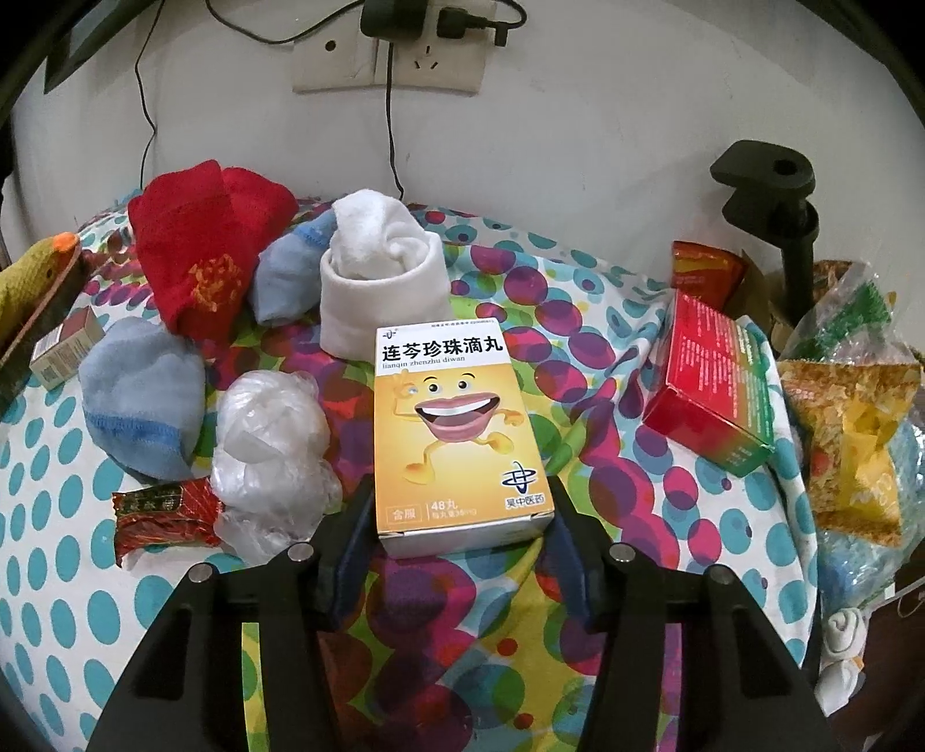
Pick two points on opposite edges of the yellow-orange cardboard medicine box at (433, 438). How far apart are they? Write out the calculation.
Physical size ≈ 4.9 cm
Endpoints: (374, 445), (531, 427)
Size in pixels = √((531 - 374)² + (445 - 427)²) = 158 px
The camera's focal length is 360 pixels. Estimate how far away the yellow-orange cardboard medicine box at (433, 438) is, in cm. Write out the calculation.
Distance = focal length × physical size / size in pixels = 360 × 4.9 / 158 = 11.2 cm
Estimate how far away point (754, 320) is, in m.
0.208
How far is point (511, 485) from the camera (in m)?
0.099
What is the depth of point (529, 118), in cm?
20.3
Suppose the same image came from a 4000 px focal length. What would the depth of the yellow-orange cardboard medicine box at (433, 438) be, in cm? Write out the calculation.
Distance = focal length × physical size / size in pixels = 4000 × 4.9 / 158 = 124.1 cm
